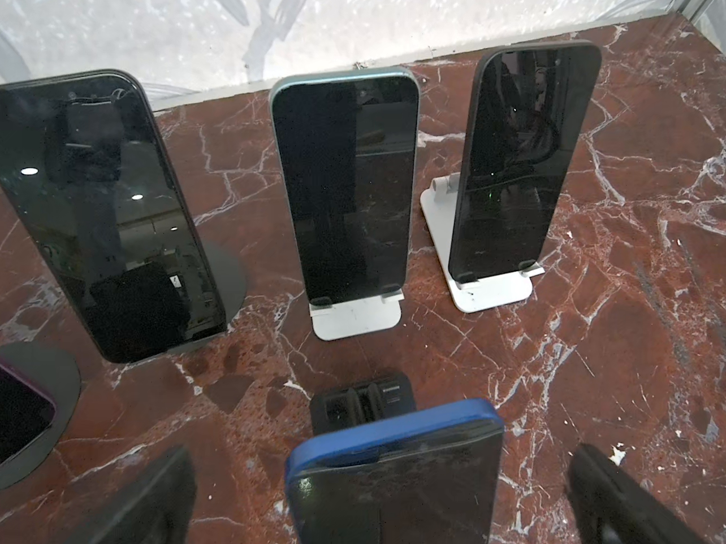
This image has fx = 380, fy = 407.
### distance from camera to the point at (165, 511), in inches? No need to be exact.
Around 3 inches

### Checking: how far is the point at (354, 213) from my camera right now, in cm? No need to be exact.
Around 22 centimeters

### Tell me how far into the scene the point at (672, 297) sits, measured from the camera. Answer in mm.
Around 310 millimeters

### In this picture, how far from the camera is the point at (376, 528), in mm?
Around 136 millimeters

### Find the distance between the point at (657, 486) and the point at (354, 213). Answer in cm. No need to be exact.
Around 27 centimeters

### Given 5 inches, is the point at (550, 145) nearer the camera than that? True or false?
False

